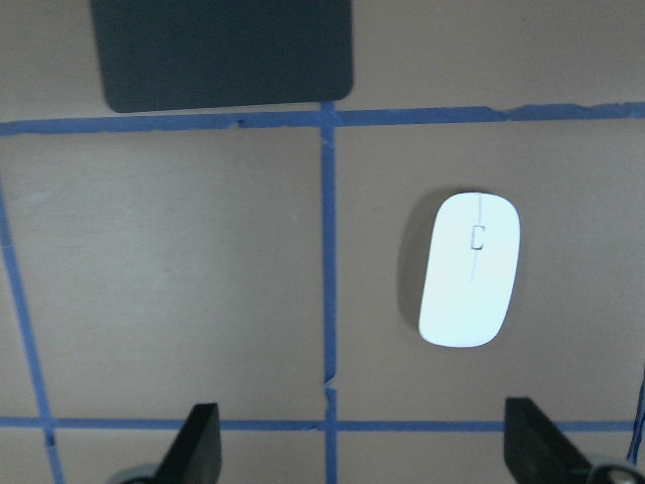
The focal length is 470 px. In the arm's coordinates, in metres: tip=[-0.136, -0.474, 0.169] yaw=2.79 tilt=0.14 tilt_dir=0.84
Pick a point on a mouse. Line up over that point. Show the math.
Mouse: pixel (474, 254)
Spot straight below the gripper: (354, 263)
Gap right in the picture ≈ 0.077 m
Gap up in the picture ≈ 0.012 m
Picture right, in the arm's axes = (cos(yaw), sin(yaw)) = (cos(2.79), sin(2.79)) = (-0.939, 0.344)
Picture up, in the arm's axes = (-sin(yaw), cos(yaw)) = (-0.344, -0.939)
Move = gap right × picture right + gap up × picture up = 0.077 × (-0.939, 0.344) + 0.012 × (-0.344, -0.939) = (-0.076, 0.015) m
New position = tip + move = (-0.136, -0.474) + (-0.076, 0.015) = (-0.212, -0.459) m
Length of the move = √((-0.076)² + 0.015²) = 0.077 m
Lined up to begin with (within 0.02 m)? 0.077 ≥ 0.02, so no
